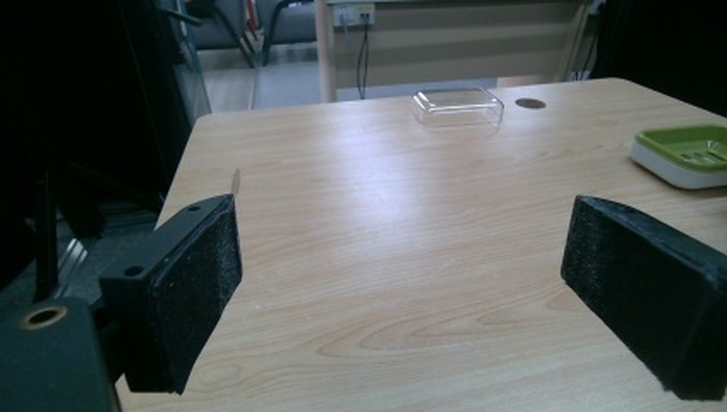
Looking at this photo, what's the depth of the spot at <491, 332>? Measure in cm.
Approx. 25.9 cm.
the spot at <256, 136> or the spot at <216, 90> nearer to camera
The spot at <256, 136>.
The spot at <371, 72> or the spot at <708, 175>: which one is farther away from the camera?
The spot at <371, 72>.
